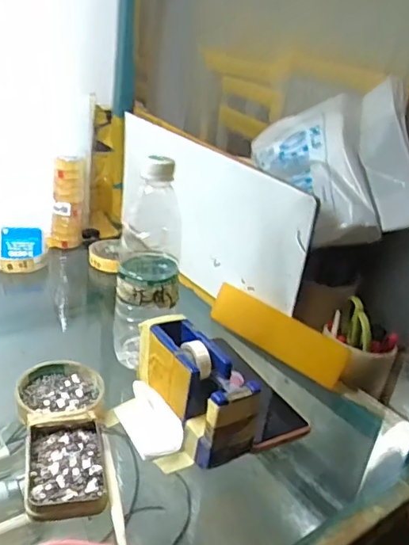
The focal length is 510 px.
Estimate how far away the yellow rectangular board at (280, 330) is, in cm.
61.1
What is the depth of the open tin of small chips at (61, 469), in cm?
41.9
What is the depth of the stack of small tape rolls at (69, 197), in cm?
83.4
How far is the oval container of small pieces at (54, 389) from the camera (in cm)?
49.2
